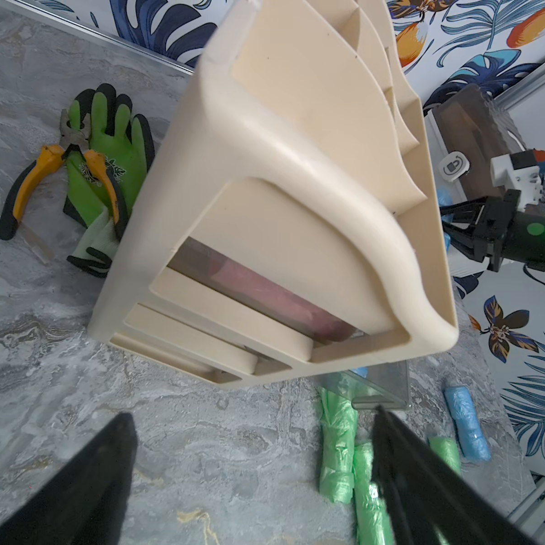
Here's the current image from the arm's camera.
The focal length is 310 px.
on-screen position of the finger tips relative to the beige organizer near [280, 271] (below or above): below
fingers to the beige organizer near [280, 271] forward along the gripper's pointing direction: 5.8 cm
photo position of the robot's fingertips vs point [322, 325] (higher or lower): lower
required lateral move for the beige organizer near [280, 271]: right
